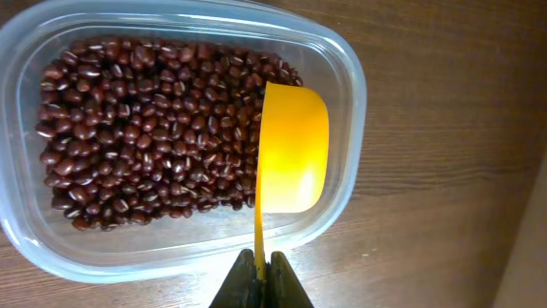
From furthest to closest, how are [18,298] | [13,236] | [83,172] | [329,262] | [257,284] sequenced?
[329,262] > [18,298] > [83,172] > [13,236] > [257,284]

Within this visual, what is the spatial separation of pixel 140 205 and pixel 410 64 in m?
0.239

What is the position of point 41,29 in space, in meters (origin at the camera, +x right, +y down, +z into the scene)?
(-0.076, -0.041, 0.098)

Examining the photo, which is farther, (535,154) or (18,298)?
(535,154)

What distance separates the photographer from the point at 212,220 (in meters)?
0.228

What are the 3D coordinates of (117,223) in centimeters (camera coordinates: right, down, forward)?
(-7.8, 3.5, 15.2)

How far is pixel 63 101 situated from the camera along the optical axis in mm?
127

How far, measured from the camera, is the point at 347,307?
32.3 cm

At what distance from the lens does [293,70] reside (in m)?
0.181

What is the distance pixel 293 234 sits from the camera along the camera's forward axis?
171 millimetres

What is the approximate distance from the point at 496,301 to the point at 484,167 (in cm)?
24.3

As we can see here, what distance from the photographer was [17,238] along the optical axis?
0.111 metres

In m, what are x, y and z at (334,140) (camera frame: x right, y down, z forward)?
(0.035, -0.008, 0.176)

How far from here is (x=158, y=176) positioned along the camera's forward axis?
0.154 meters

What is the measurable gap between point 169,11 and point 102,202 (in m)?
0.094

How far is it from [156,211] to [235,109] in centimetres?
6.9

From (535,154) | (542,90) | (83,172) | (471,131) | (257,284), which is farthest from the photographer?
(535,154)

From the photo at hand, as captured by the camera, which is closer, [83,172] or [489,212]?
[83,172]

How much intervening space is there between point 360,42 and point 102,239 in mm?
232

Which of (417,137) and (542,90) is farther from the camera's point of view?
(542,90)

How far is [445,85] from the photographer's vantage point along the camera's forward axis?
292mm

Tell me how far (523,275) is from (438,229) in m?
0.192

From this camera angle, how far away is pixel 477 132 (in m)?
0.332
